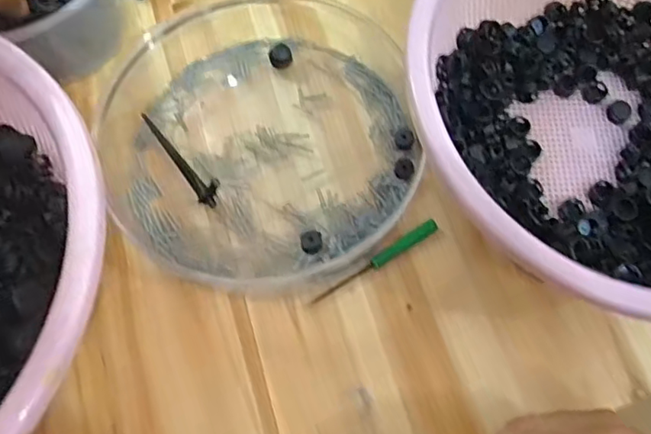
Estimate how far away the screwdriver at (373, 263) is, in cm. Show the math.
Edge pixels: (309, 304), (436, 223)
Actual span across the view: about 9.7 cm
Span in the image = sqrt((436 - 309)^2 + (304 - 223)^2) = 151 px
Focal length: about 550 px
Distance from the camera = focal length * actual span / span in the image = 550 * 9.7 / 151 = 35.3 cm
